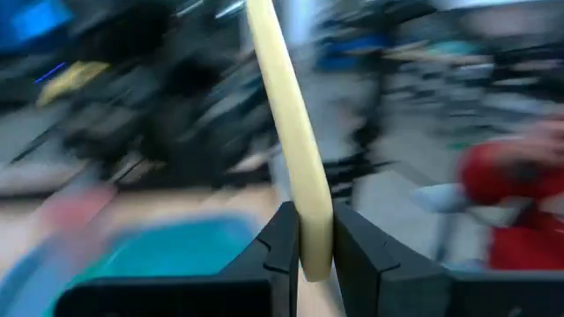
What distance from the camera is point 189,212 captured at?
1.839ft

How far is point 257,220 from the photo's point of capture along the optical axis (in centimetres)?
54.9

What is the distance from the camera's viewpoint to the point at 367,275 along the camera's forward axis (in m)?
0.067

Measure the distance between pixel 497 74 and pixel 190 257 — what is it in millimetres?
4022

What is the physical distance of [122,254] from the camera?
34.8 centimetres

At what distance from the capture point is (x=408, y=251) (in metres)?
0.067

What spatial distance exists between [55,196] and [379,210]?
1.975 metres

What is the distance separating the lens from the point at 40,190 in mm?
580

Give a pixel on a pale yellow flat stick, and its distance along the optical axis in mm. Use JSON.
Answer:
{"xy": [286, 114], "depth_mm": 92}

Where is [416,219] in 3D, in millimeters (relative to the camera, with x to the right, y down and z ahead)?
(947, 415, 2040)

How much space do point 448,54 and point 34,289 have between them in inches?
157.80

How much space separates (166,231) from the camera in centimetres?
38.4

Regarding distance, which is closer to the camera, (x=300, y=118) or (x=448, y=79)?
(x=300, y=118)

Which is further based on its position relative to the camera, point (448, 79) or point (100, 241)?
point (448, 79)

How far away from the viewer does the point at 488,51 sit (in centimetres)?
320.5

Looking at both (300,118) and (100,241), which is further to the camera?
(100,241)

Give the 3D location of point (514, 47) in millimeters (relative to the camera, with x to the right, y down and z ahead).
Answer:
(2534, -1258, 3115)

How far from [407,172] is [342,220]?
2.891 metres
